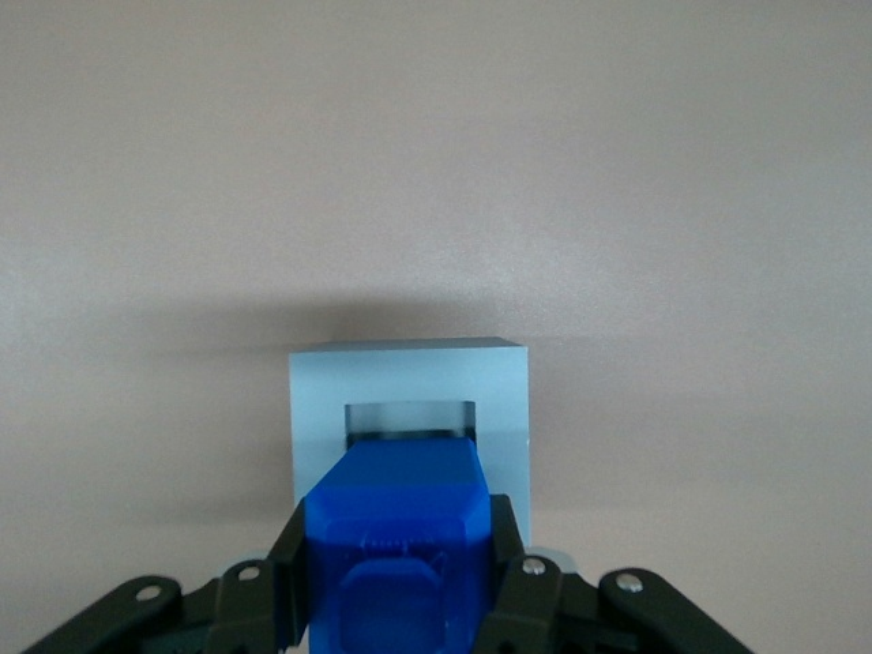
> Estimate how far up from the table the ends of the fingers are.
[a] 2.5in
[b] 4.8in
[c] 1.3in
[b]
